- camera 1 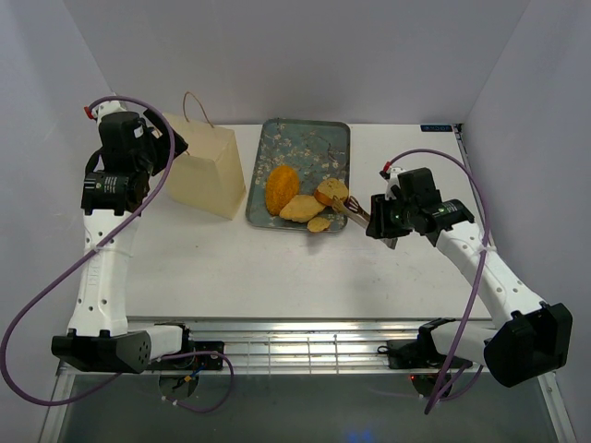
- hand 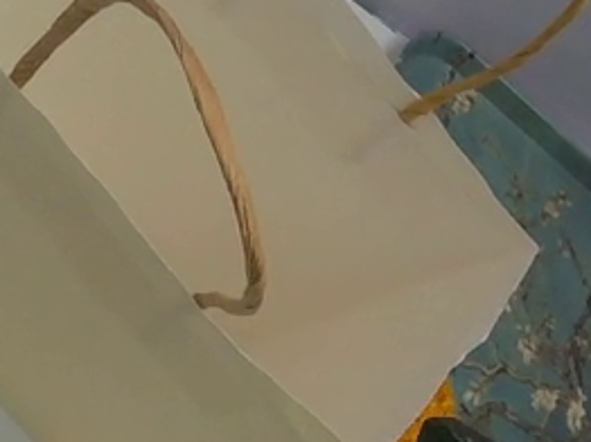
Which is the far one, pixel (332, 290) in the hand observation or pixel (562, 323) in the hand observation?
pixel (562, 323) in the hand observation
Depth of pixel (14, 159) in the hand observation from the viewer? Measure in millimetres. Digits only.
266
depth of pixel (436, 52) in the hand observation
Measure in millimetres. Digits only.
692
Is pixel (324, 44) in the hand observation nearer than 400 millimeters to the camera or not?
yes
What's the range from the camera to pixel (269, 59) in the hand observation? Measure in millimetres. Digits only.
337
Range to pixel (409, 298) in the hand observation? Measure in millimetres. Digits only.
352
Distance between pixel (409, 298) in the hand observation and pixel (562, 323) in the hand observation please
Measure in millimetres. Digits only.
375
